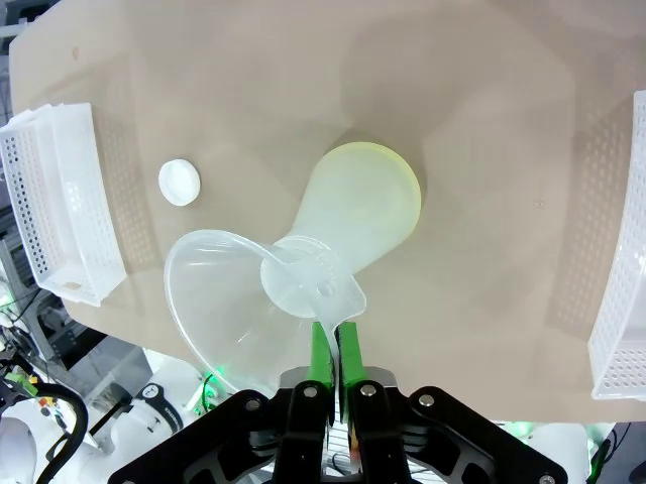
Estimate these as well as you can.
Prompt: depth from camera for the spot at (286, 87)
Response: about 31.9 centimetres

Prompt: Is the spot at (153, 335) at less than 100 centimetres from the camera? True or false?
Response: true

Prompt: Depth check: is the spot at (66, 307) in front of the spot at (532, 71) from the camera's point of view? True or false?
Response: false

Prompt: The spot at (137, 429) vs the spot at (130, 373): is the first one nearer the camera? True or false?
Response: true

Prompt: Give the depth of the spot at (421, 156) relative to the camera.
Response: about 30.8 centimetres

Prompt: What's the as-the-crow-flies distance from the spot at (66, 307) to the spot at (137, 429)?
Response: about 30.4 centimetres

